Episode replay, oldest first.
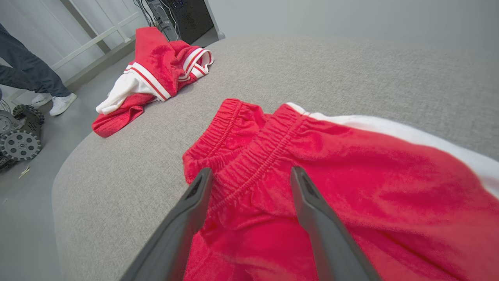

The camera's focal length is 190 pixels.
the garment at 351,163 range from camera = 0.127 metres
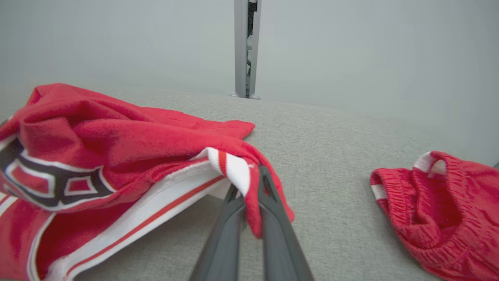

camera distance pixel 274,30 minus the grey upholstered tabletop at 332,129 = 0.251 metres
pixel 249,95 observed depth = 0.667 metres
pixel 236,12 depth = 0.521 metres
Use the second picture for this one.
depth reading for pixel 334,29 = 0.520 metres
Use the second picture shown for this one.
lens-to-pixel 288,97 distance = 0.651 metres
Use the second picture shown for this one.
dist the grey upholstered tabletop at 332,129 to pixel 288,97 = 0.381 metres
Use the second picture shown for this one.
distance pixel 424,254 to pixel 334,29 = 0.549 metres
